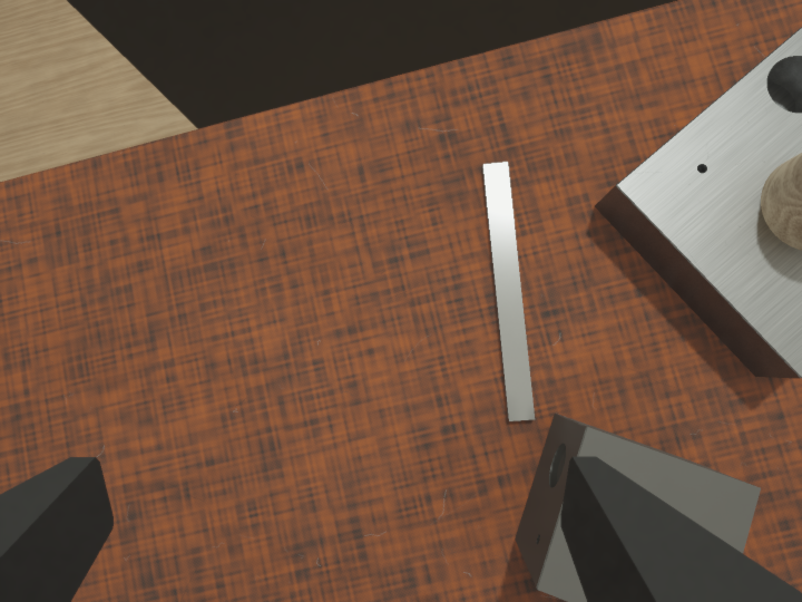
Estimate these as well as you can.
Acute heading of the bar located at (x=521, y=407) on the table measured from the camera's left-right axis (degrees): 86
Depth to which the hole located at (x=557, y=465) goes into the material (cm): 0.3
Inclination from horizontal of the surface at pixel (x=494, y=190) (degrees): 0
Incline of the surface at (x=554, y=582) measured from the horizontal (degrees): 0
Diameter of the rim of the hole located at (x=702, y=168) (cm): 0.4
